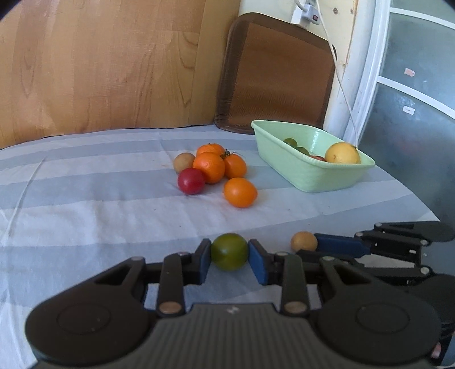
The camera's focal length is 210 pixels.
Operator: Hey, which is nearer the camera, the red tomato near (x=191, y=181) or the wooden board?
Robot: red tomato
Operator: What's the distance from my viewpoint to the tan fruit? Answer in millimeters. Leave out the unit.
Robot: 241
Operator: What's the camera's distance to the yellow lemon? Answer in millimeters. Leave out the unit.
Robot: 286
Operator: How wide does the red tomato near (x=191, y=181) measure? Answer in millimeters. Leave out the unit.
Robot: 28
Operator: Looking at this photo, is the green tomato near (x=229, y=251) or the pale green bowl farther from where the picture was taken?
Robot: pale green bowl
